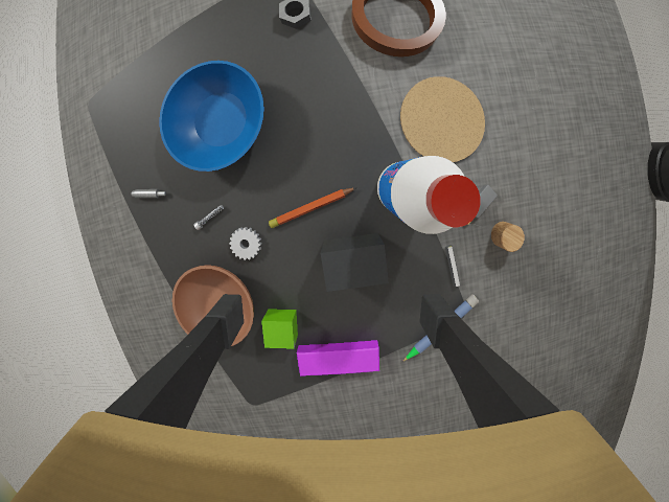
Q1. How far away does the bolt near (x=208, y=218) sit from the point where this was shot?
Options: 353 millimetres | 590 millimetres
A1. 353 millimetres

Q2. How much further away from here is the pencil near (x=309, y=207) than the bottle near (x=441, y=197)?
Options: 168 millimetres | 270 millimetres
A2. 168 millimetres

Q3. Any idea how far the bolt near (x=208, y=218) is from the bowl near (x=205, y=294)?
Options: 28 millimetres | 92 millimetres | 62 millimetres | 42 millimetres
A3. 92 millimetres

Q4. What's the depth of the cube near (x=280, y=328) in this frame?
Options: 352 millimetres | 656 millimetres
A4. 352 millimetres

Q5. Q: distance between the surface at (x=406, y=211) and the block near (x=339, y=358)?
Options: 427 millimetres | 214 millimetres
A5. 214 millimetres

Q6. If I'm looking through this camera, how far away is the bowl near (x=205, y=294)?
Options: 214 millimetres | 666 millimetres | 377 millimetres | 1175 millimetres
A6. 377 millimetres

